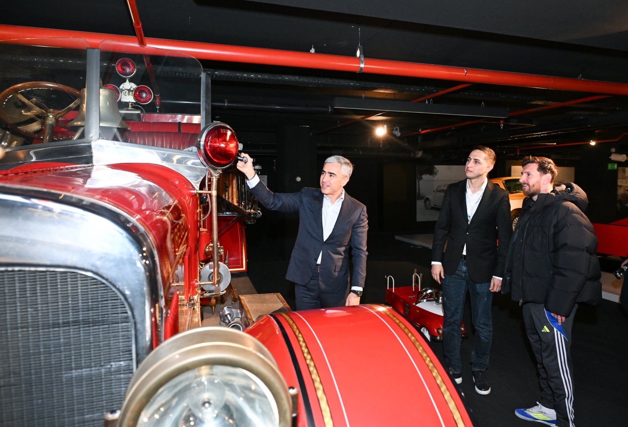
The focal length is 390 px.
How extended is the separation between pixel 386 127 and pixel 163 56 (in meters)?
9.15

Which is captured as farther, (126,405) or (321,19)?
(321,19)

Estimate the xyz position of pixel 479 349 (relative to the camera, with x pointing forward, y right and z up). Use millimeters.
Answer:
(3188, 1348, -1109)

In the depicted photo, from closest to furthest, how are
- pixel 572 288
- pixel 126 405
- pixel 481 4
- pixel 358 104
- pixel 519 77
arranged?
pixel 126 405
pixel 572 288
pixel 481 4
pixel 519 77
pixel 358 104

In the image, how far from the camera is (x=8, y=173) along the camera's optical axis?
50.6 inches

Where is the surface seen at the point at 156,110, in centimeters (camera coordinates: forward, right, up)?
(234, -95, 62)

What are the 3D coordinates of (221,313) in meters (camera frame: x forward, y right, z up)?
(2.27, -0.54, -0.58)

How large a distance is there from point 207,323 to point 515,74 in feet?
15.0

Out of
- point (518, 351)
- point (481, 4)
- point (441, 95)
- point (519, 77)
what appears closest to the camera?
point (481, 4)

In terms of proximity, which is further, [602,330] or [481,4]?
[602,330]

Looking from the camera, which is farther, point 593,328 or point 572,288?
point 593,328

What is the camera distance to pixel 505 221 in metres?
3.16

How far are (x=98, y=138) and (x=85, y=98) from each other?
0.62 feet

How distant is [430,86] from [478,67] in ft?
2.36

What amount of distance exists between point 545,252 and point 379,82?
413 cm

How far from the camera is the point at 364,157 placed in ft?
41.8

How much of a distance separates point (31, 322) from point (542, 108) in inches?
322

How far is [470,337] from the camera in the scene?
427cm

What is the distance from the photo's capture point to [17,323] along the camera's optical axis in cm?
91

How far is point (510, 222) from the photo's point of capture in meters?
3.21

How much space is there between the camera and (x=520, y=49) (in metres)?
4.98

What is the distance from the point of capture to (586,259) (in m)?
2.51

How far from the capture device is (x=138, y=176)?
1546mm
